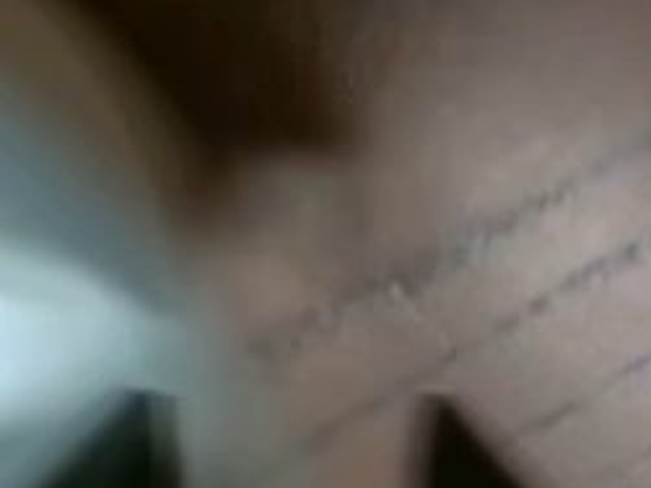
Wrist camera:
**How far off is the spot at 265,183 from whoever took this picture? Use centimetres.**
about 10.6 centimeters

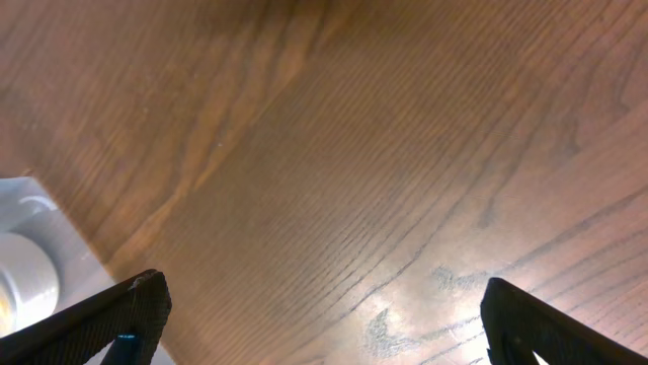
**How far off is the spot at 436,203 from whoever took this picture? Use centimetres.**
about 24.6 centimeters

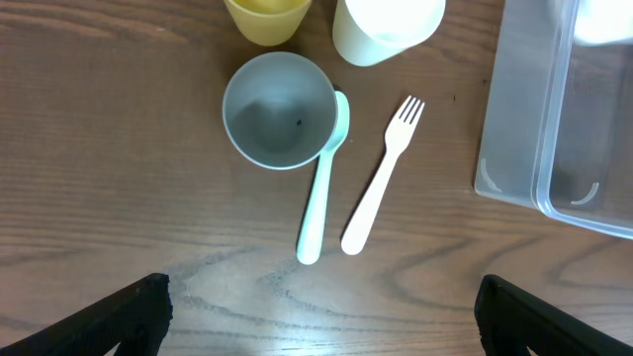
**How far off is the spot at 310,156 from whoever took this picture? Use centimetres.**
about 22.0 centimeters

